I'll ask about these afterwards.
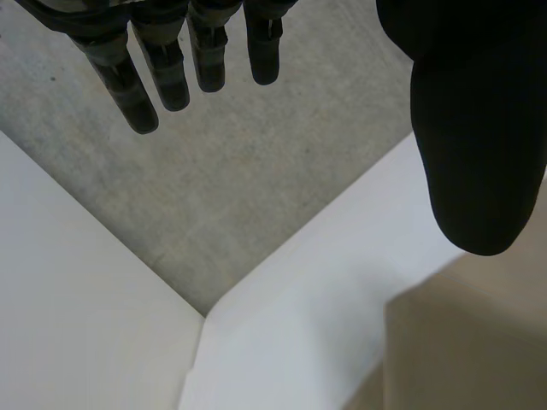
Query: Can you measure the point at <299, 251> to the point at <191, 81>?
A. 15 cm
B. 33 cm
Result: B
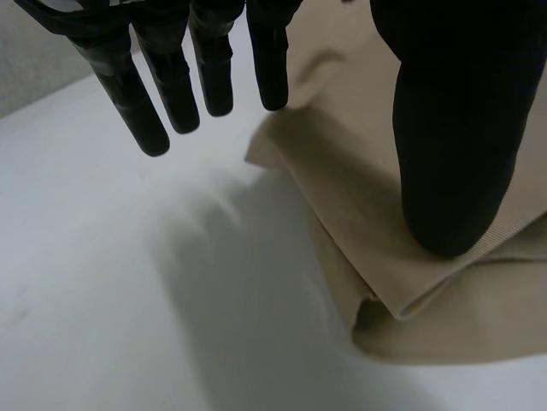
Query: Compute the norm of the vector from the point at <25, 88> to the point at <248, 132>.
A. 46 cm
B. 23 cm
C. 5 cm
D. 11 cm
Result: A
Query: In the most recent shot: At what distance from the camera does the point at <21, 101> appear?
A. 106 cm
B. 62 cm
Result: B
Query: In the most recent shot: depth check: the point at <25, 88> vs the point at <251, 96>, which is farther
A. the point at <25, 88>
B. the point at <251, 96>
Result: A
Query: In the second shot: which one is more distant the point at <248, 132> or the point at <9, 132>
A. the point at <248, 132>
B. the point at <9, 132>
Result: B
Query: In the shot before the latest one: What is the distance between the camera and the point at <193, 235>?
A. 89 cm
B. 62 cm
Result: B
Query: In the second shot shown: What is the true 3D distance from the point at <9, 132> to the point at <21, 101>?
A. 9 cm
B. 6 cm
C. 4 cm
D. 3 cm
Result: A
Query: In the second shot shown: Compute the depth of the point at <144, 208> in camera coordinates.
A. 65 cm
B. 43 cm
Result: B
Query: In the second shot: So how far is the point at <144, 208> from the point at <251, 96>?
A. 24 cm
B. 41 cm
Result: A
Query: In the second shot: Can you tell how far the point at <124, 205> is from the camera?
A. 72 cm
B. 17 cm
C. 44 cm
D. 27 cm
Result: C
